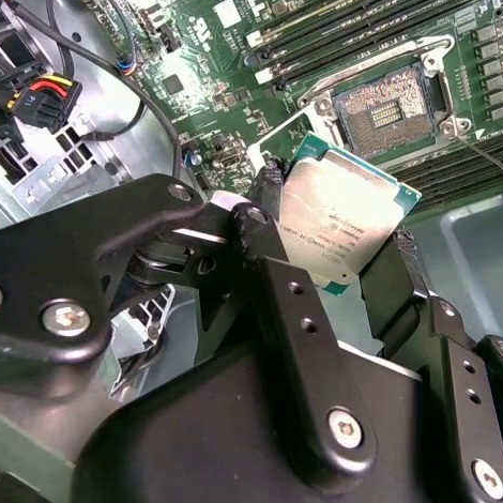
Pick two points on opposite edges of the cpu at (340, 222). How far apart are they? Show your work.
True span ~ 4.2 cm
Endpoints: (281, 189), (382, 246)
Span in pixels = sqrt((382 - 281)**2 + (246 - 189)**2) = 116 px
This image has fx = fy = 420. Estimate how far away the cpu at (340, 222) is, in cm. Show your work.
Depth = focal length * true span / span in pixels = 420 * 4.2 / 116 = 15.2 cm
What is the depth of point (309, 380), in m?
0.067
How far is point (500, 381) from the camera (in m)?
0.105
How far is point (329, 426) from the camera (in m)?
0.062
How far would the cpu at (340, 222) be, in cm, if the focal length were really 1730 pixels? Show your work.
Depth = focal length * true span / span in pixels = 1730 * 4.2 / 116 = 62.6 cm
